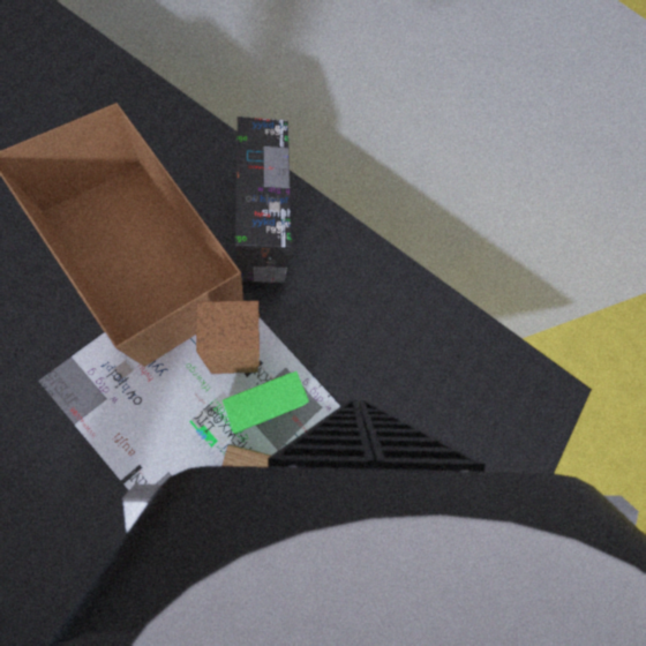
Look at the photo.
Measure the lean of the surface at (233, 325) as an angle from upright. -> About 90 degrees.
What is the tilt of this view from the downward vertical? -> About 18 degrees.
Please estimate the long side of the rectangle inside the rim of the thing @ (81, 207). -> About 25.4 cm.
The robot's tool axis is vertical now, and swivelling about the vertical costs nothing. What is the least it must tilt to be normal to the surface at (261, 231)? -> About 0 degrees.
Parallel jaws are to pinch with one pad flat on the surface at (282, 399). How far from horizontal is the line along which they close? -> About 90 degrees.
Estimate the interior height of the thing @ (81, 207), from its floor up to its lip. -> About 11.1 cm.
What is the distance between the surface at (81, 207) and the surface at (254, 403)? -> About 36.6 cm.
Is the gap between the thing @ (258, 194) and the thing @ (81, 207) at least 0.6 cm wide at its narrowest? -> Yes.
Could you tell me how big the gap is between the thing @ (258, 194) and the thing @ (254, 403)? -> About 13.7 cm.
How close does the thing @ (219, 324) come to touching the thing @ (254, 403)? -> About 2.3 cm.
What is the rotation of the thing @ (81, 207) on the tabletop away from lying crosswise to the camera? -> About 53 degrees.
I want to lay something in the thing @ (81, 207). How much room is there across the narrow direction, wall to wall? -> About 14.4 cm.
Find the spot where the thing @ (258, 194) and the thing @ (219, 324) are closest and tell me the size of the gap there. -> About 7.8 cm.
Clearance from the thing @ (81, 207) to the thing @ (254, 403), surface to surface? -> About 9.8 cm.
